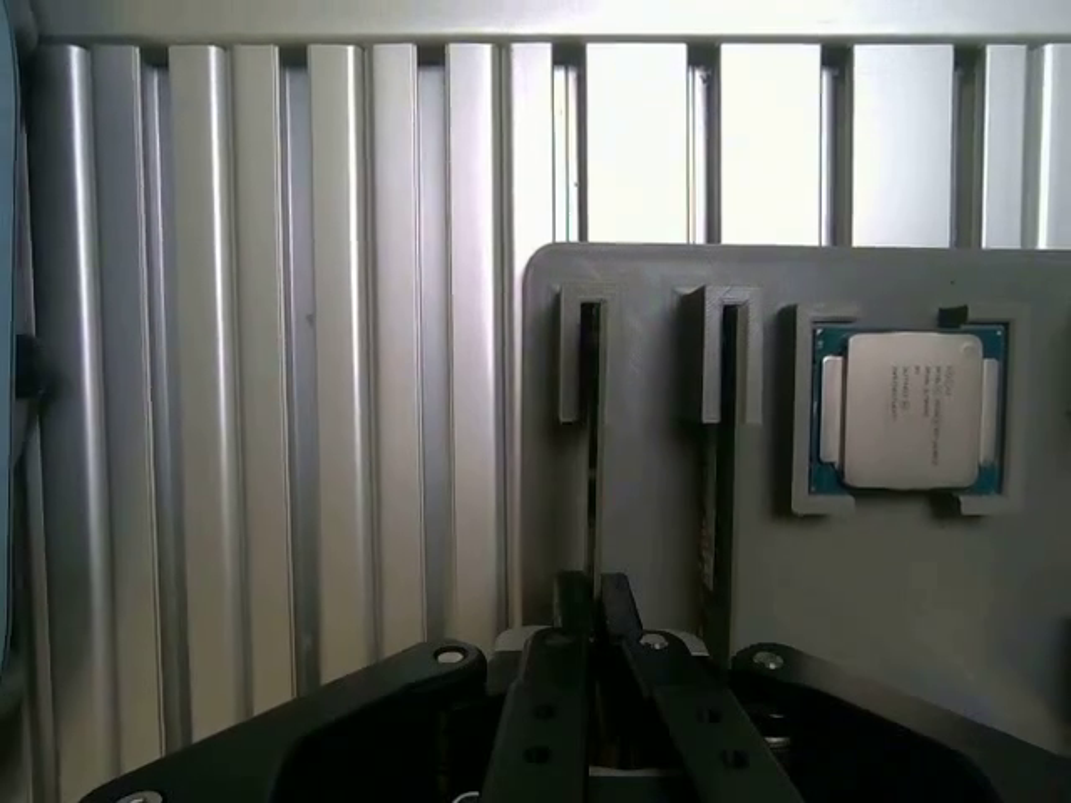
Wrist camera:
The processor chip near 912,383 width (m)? The estimated width of the processor chip near 912,383 is 0.037 m.
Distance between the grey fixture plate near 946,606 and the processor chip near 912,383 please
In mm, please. The distance from the grey fixture plate near 946,606 to the processor chip near 912,383 is 70 mm.
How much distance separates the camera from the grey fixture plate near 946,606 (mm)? In camera coordinates, the grey fixture plate near 946,606 has a depth of 190 mm.
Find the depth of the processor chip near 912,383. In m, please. The processor chip near 912,383 lies at roughly 0.173 m from the camera.
